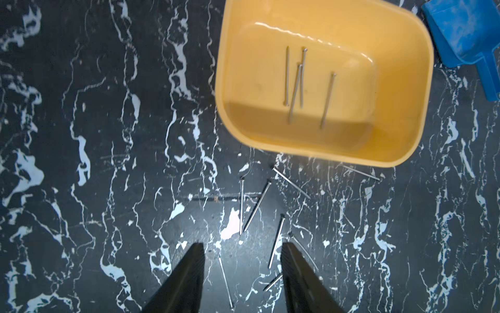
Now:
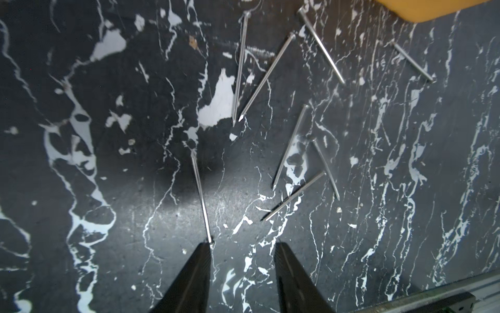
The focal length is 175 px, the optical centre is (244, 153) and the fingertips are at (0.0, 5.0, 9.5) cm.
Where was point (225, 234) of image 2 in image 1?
[240, 301]
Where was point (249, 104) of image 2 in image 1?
[249, 222]
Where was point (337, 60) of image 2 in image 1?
[302, 185]
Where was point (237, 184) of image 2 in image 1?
[245, 269]
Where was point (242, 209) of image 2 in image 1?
[250, 284]
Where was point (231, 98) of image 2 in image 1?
[238, 221]
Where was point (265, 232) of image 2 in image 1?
[267, 297]
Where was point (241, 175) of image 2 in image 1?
[248, 263]
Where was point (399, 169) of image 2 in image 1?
[367, 242]
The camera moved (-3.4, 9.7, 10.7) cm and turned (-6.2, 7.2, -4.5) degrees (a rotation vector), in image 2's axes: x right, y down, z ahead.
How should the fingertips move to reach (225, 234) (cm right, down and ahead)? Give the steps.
Same point in image 1: (240, 301)
Lens distortion: small, but non-square pixels can throw off triangulation
Estimated depth ≈ 15.0 cm
Right of the camera ≈ -1.7 cm
Down from the camera ≈ 6.5 cm
Offset = (right, down, depth) − fingertips = (-1.7, 6.5, 15.0) − (0.0, 5.0, 9.5) = (-1.7, 1.5, 5.5) cm
Between the fingers? no
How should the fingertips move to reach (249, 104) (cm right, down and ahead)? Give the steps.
Same point in image 1: (249, 222)
Lens distortion: small, but non-square pixels can throw off triangulation
Estimated depth ≈ 13.5 cm
Right of the camera ≈ 0.4 cm
Down from the camera ≈ -3.5 cm
Offset = (right, down, depth) − fingertips = (0.4, -3.5, 13.5) − (0.0, 5.0, 9.5) = (0.4, -8.5, 4.0) cm
Between the fingers? no
